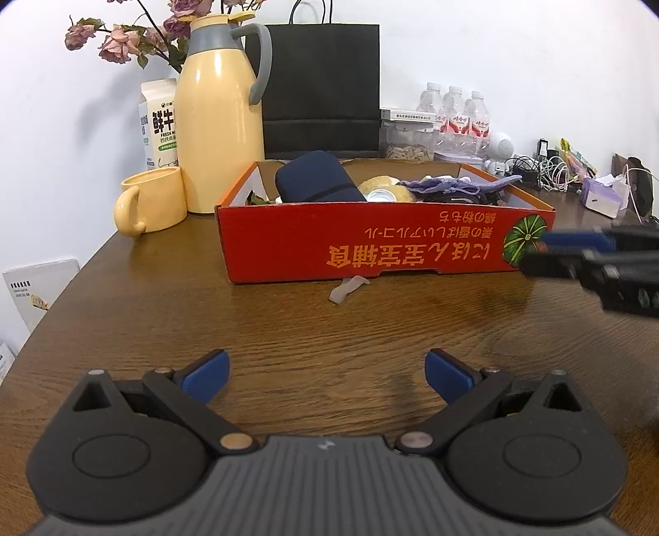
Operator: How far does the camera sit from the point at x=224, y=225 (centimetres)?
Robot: 23.2
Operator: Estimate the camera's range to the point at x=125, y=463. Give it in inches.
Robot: 1.7
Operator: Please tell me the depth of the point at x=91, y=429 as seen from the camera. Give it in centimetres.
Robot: 5.0
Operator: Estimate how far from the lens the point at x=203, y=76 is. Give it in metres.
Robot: 0.338
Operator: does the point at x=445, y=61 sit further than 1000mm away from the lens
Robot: No
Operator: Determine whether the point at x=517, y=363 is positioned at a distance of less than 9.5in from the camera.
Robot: Yes
